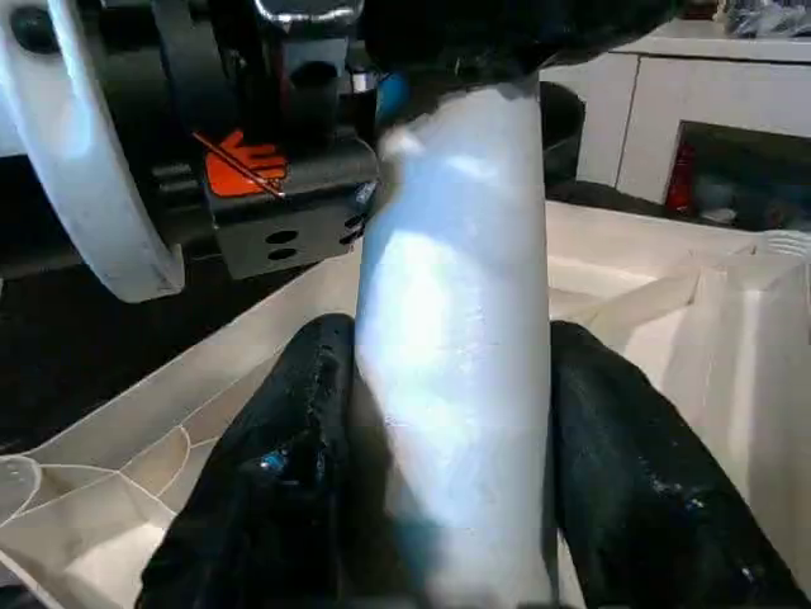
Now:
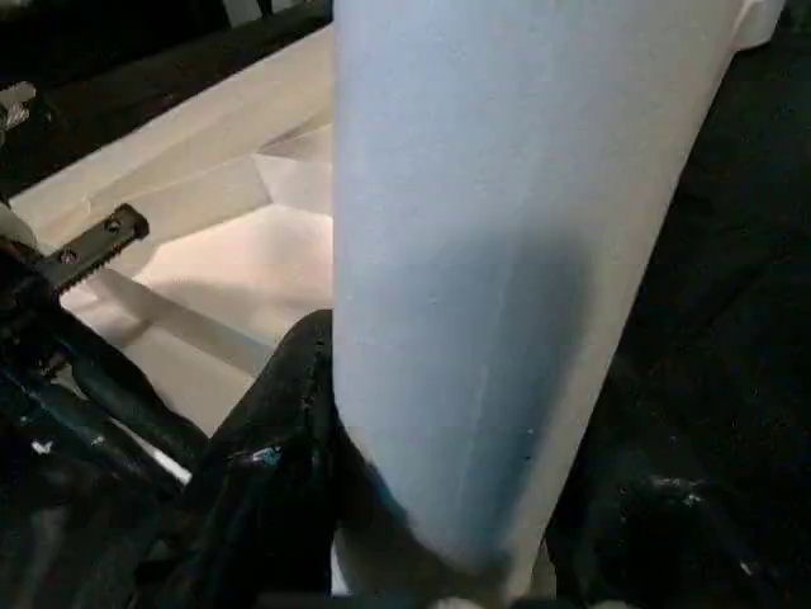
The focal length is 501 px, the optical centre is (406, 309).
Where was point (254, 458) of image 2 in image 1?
on the gripper
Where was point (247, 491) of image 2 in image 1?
on the gripper
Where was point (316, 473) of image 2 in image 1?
on the gripper
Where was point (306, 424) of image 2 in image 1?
on the gripper
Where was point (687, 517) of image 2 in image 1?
on the gripper
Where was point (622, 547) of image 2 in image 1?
on the gripper
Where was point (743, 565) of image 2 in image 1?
on the gripper
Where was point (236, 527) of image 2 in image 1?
on the gripper
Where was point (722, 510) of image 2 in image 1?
on the gripper
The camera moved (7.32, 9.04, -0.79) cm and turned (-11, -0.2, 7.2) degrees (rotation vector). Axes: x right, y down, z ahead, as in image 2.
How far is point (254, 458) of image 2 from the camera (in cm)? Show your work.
In image 1: it moves with the camera, so can't triangulate
Depth ≈ 5.7 cm
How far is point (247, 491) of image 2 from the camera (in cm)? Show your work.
In image 1: it moves with the camera, so can't triangulate
Depth ≈ 5.4 cm
